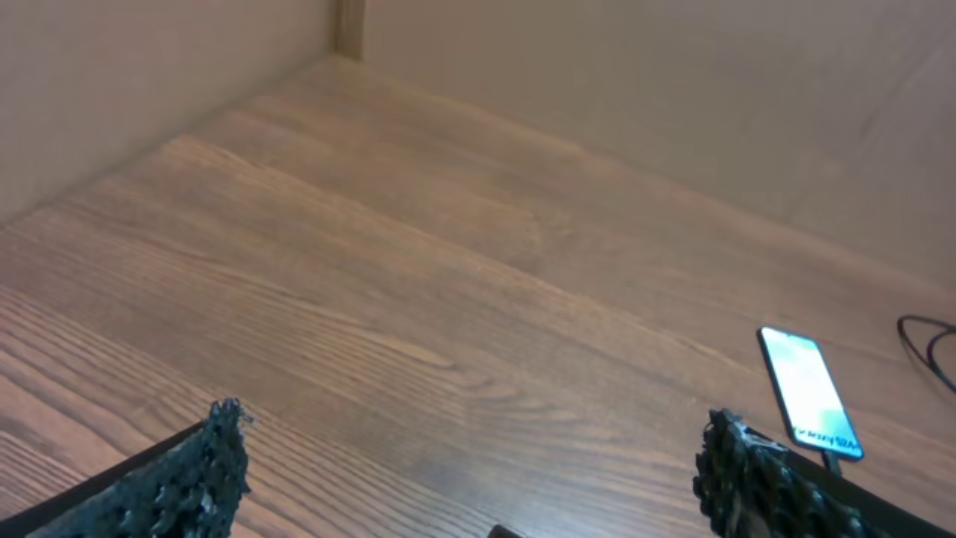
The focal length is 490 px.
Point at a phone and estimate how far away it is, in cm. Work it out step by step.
Location: (808, 398)
Edge pixels: (778, 328), (830, 452)
Apparent span = sqrt((830 - 778)^2 + (452 - 328)^2) = 134 px
True span ≈ 16.0 cm
Distance from the camera = focal length * true span / apparent span = 490 * 16.0 / 134 = 58.5 cm
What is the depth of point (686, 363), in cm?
54.0
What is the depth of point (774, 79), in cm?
70.7
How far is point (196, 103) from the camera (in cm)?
65.0
